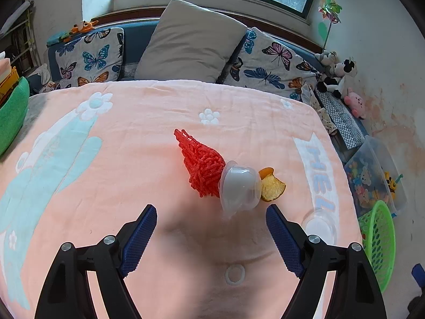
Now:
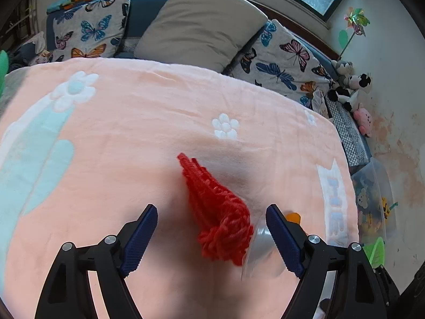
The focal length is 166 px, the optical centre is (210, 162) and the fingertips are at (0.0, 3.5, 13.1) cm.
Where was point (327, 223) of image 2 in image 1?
[310, 183]
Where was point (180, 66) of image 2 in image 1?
[173, 81]
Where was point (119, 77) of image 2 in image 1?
[128, 93]
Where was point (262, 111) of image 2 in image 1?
[238, 103]
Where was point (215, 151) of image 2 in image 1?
[201, 132]
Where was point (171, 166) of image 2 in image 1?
[170, 143]
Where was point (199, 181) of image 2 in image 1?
[186, 142]
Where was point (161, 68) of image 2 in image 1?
[159, 84]
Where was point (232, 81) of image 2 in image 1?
[213, 85]
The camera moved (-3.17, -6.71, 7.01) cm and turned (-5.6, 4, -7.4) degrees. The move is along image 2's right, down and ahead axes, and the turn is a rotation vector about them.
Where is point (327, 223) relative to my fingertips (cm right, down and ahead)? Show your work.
Match in image 1: (310, 183)
Lens distortion: too large to triangulate
Depth by eye ≈ 20.9 cm
Right of the camera ≈ 19.2 cm
Down from the camera ≈ 10.0 cm
From the fingertips = (right, down, depth) − fingertips = (19.2, 10.0, 20.9) − (0.0, 3.5, 13.1) = (19.2, 6.5, 7.8) cm
Between the fingers? no
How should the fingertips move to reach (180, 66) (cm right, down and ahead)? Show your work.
Match in image 1: (173, 81)
Lens distortion: large, but it mostly cancels out here
With the camera's turn undone = (173, 81) rotated by (5.6, -4, 7.4) degrees = (171, 53)
Disparity in y = 53 − 66 = -13 px
Pixels from centre = 53 − 162 = -109 px
Depth = (focal length × move down − pixels from centre × move ahead) / disparity = (166 × (-6.71) − (-109) × 7.01) / (-13) = (-1113.86 − (-764.09)) / (-13) = -349.77 / (-13) = 26.9 cm
Right of the camera ≈ -5.5 cm
Down from the camera ≈ -17.8 cm
From the fingertips = (right, down, depth) − fingertips = (-5.5, -17.8, 26.9) − (0.0, 3.5, 13.1) = (-5.5, -21.3, 13.8) cm
Between the fingers? no
